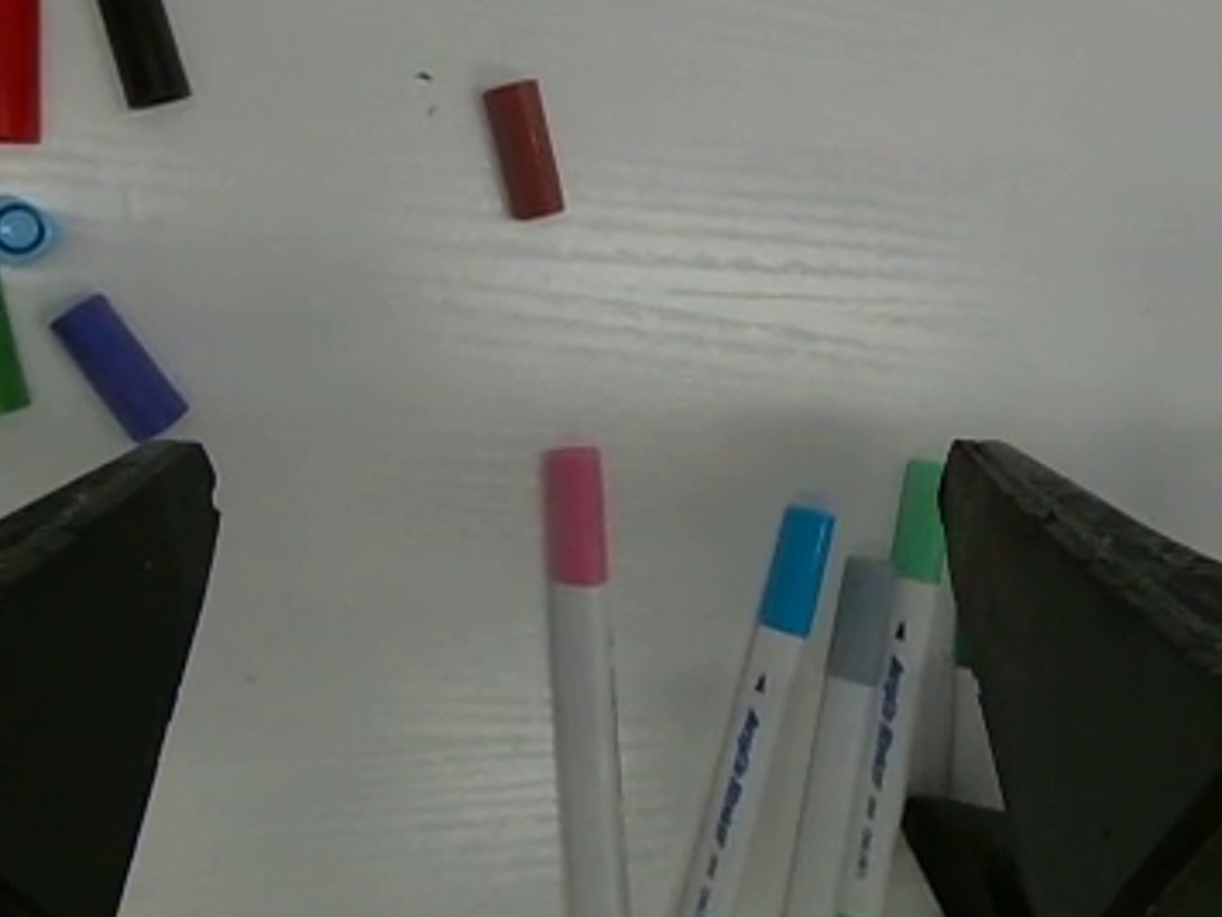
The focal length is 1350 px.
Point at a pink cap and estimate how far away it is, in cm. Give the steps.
Location: (568, 468)
Edges: (571, 447), (578, 585)
Size in pixels = sqrt((578 - 571)**2 + (585 - 447)**2) = 138 px
Real size ~ 3.1 cm
Depth = focal length * real size / size in pixels = 1350 * 3.1 / 138 = 30.3 cm
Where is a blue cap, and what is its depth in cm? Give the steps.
Location: (804, 537)
Edges: (782, 631), (812, 508)
Size in pixels = sqrt((812 - 782)**2 + (631 - 508)**2) = 127 px
Real size ~ 3.1 cm
Depth = focal length * real size / size in pixels = 1350 * 3.1 / 127 = 33.0 cm
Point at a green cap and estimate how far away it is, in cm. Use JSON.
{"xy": [918, 540], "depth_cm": 34.0}
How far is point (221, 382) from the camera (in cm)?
27.9
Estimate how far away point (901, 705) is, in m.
0.336
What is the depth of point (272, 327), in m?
0.283
